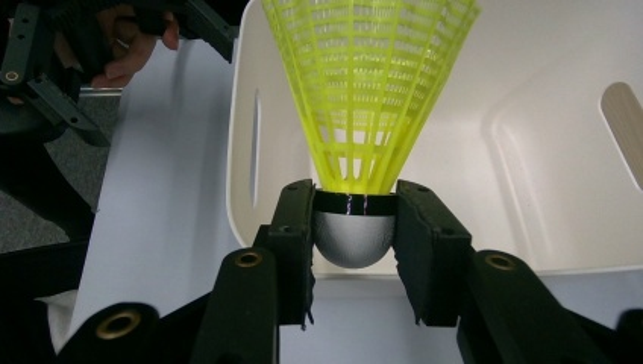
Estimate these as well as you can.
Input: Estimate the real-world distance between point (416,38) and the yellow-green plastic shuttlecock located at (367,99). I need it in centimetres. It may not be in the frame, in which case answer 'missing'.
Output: ~1.6 centimeters
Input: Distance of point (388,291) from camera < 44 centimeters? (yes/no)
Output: yes
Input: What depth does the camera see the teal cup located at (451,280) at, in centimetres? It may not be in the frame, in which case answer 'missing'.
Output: missing
